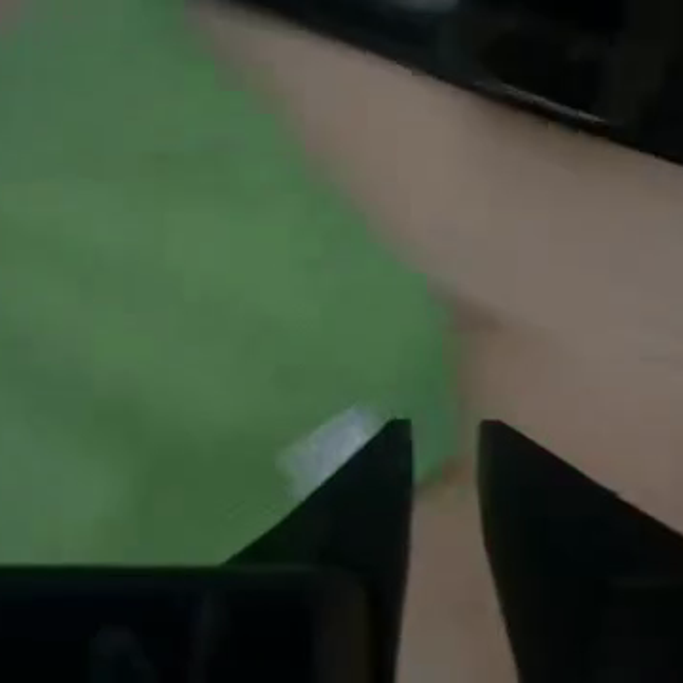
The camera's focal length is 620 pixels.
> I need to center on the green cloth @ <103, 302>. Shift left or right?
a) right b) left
b
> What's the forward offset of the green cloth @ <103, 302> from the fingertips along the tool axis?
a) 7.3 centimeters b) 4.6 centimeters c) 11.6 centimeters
a
